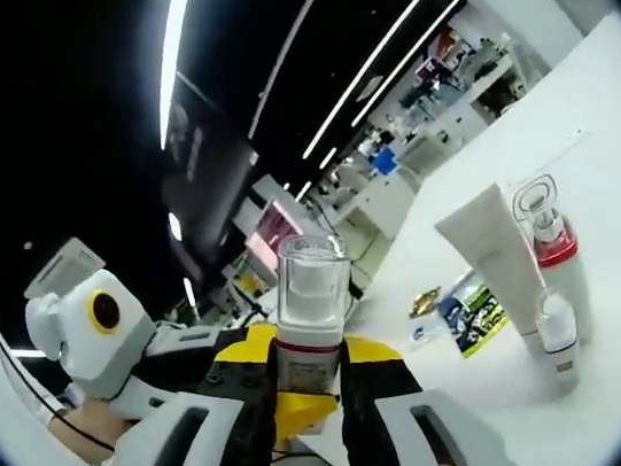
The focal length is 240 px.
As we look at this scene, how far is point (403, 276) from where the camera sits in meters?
0.585

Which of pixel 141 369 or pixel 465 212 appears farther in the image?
pixel 465 212

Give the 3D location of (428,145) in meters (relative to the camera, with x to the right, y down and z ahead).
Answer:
(1.006, -0.746, 1.802)

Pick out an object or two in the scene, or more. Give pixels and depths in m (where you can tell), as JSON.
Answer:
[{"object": "tube", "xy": [486, 256], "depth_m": 0.152}, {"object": "capped bottle", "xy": [548, 254]}, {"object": "small bottle", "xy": [557, 334]}]

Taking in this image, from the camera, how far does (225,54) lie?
6.255 ft

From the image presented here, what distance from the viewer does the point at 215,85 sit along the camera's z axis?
2178 mm

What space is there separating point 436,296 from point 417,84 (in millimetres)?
5553

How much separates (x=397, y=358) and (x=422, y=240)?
63.6 centimetres

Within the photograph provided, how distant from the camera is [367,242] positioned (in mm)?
3809

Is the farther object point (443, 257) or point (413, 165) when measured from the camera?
point (413, 165)

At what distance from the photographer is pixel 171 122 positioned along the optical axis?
583 millimetres

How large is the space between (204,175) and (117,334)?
589mm

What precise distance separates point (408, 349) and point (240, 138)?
1.690 ft

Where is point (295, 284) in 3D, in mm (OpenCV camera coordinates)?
(-6, 19, 89)

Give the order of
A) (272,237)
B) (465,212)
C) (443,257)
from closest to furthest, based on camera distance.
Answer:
(465,212) → (443,257) → (272,237)

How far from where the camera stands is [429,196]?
87.5 cm

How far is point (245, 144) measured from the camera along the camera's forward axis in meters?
0.470

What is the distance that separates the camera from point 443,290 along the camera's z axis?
0.394 m
